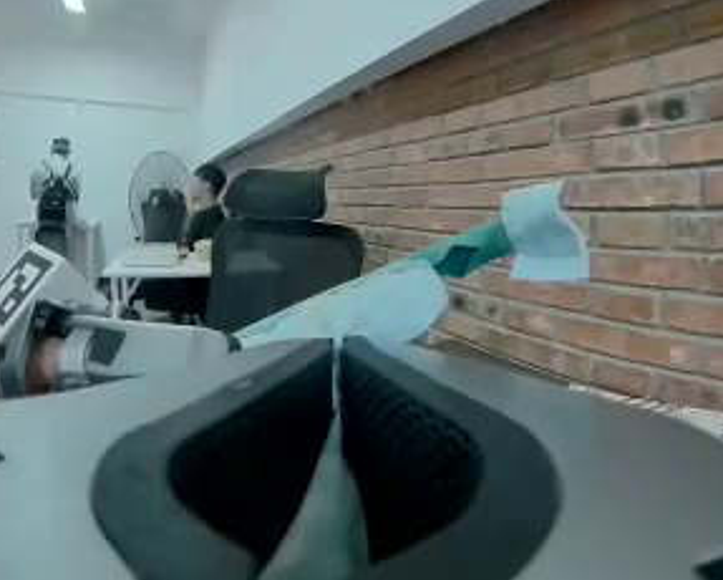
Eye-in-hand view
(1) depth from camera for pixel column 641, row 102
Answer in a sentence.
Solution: Pixel column 641, row 102 is at a depth of 18 inches.
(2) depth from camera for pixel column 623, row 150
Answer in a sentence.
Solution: Pixel column 623, row 150 is at a depth of 20 inches.
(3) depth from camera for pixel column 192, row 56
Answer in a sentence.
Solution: Pixel column 192, row 56 is at a depth of 141 inches.
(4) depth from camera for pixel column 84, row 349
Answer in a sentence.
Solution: Pixel column 84, row 349 is at a depth of 7 inches.
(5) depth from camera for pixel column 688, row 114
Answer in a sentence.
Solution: Pixel column 688, row 114 is at a depth of 16 inches.
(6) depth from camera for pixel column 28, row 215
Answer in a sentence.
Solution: Pixel column 28, row 215 is at a depth of 131 inches.
